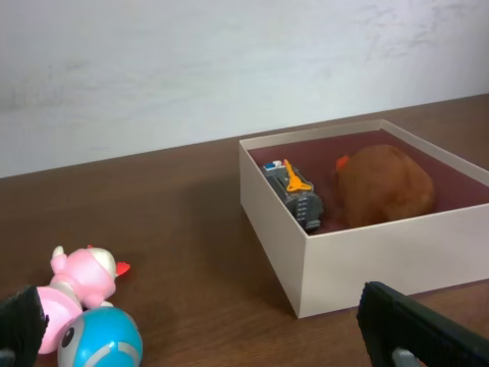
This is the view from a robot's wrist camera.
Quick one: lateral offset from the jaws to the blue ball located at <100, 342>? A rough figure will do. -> left: 7 cm
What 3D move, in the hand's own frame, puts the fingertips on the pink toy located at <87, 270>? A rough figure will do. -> left: 11 cm, down: 13 cm and forward: 17 cm
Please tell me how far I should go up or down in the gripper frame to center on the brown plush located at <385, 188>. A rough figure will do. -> down: 8 cm
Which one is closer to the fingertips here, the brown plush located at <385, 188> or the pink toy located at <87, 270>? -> the pink toy
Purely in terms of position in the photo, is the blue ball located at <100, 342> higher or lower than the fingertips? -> lower
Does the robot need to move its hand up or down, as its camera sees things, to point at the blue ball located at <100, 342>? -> down
